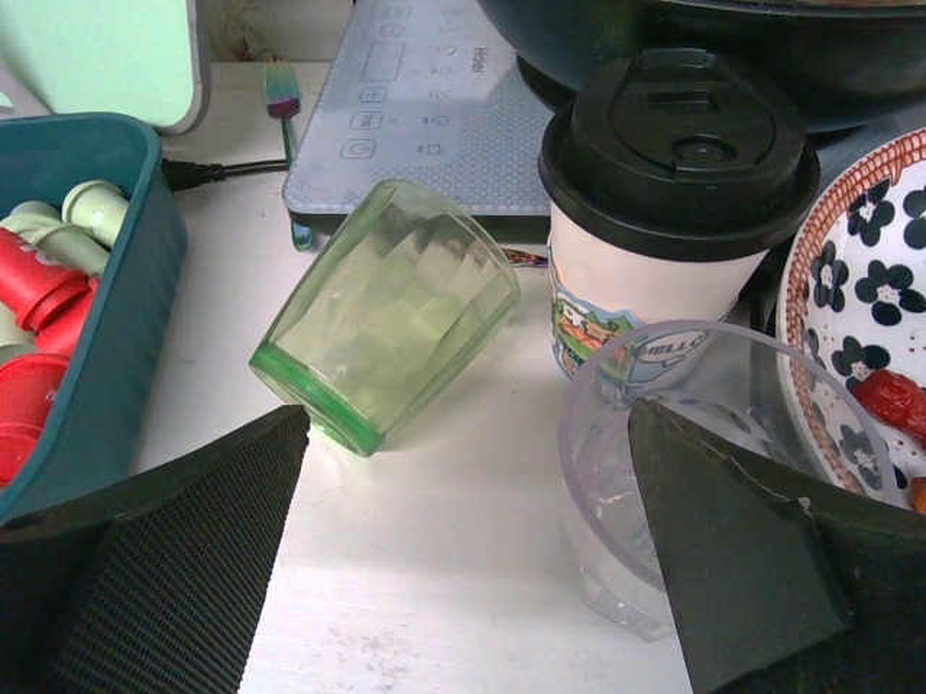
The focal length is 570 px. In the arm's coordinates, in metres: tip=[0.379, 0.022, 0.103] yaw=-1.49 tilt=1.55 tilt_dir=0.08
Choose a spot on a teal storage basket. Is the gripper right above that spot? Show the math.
Teal storage basket: at (52, 152)
Where the gripper would land: (465, 546)
Error right in the picture ≈ -0.214 m
Error up in the picture ≈ 0.188 m
Picture right, in the arm's axes = (cos(yaw), sin(yaw)) = (cos(-1.49), sin(-1.49)) = (0.081, -0.997)
Picture up, in the arm's axes = (-sin(yaw), cos(yaw)) = (0.997, 0.081)
Move = error right · picture right + error up · picture up = -0.214 · (0.081, -0.997) + 0.188 · (0.997, 0.081) = (0.170, 0.229) m
Target = tip + move = (0.379, 0.022) + (0.170, 0.229) = (0.549, 0.251) m
Distance to move = √(0.170² + 0.229²) = 0.285 m
Lined up (within 0.02 m)? 0.285 ≥ 0.02, so no
